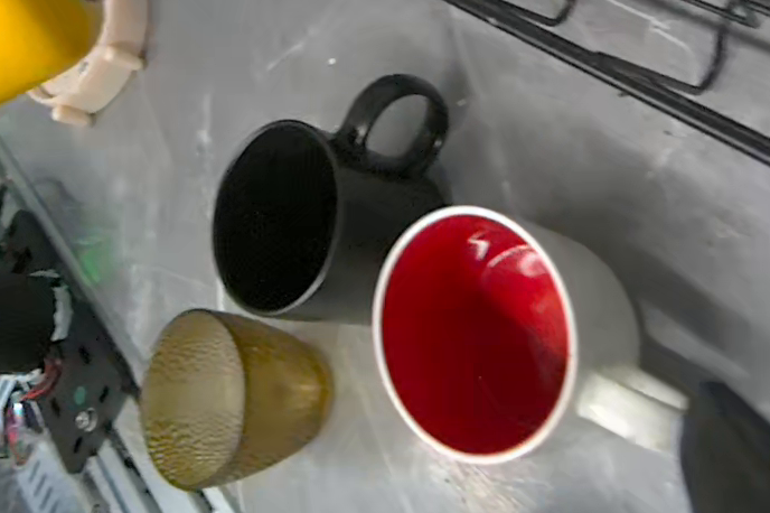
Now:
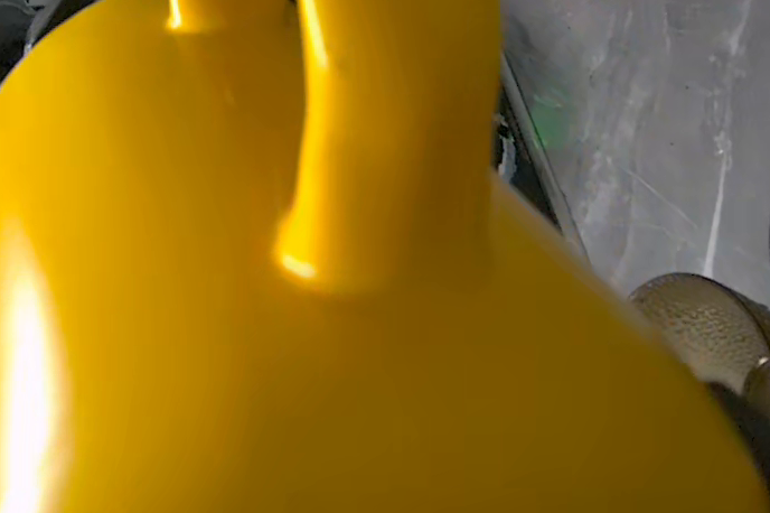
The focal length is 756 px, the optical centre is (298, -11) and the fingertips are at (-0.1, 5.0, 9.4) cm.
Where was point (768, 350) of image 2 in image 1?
[234, 339]
